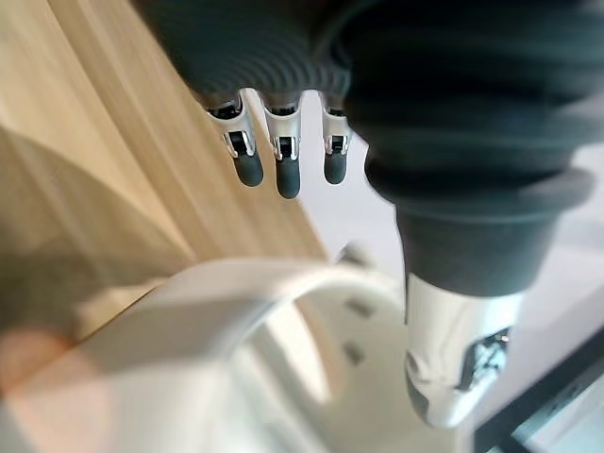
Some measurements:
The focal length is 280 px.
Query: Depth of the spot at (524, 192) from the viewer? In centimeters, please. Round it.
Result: roughly 5 centimeters
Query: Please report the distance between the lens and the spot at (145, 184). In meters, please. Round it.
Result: roughly 0.12 meters
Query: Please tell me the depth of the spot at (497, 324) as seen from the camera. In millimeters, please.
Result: roughly 66 millimeters
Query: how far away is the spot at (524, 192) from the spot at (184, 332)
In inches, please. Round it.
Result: roughly 4 inches
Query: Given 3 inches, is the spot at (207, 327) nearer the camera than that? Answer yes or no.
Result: no
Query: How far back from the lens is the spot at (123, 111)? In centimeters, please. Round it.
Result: roughly 12 centimeters
